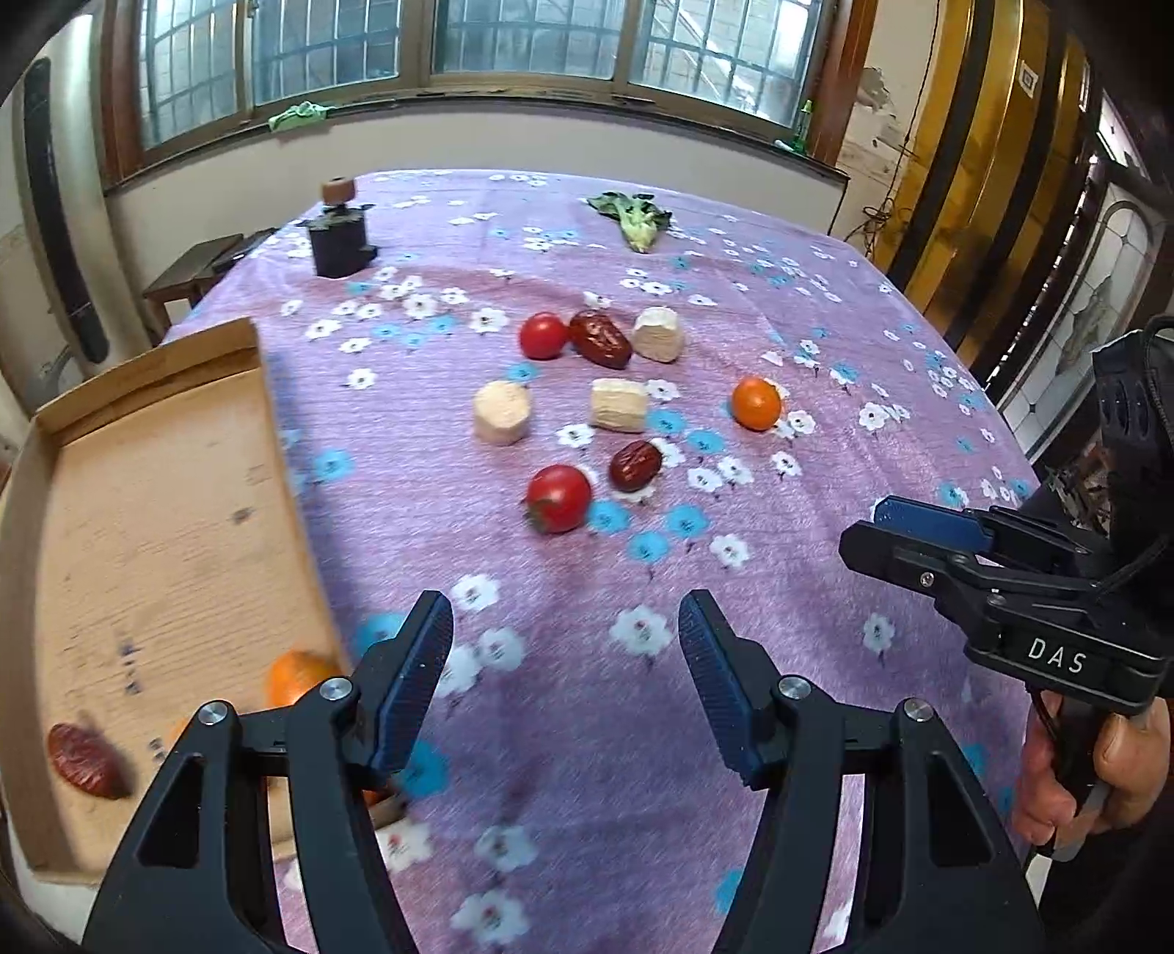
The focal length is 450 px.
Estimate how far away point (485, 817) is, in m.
0.128
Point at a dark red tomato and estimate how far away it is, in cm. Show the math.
Location: (560, 492)
Edges: (558, 464), (558, 533)
Apparent span = 533 - 464 = 69 px
Physical span ~ 3.0 cm
Distance = focal length * physical span / apparent span = 450 * 3.0 / 69 = 19.6 cm
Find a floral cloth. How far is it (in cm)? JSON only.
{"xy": [577, 813], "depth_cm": 13.3}
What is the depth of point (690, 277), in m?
0.409
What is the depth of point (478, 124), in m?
0.989
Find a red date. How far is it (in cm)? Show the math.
Location: (633, 468)
Edges: (612, 484), (657, 448)
Apparent span = sqrt((657 - 612)**2 + (484 - 448)**2) = 58 px
Physical span ~ 3.0 cm
Distance = focal length * physical span / apparent span = 450 * 3.0 / 58 = 23.3 cm
